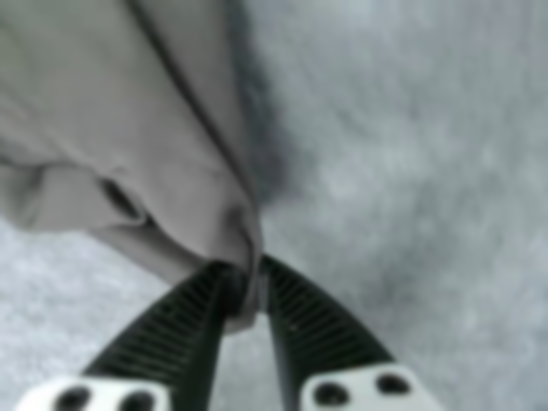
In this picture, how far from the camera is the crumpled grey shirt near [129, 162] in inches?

Around 6.0 in

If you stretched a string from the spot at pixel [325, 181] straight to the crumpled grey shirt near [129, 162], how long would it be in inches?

Around 4.1 in

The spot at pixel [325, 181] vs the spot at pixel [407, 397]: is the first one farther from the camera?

Yep

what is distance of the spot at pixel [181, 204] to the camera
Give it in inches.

Around 5.8 in

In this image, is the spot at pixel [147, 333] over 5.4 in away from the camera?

Nope

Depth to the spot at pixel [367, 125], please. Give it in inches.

Around 7.8 in

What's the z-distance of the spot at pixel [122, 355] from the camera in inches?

Around 3.3 in

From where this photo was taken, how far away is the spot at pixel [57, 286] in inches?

Around 9.2 in

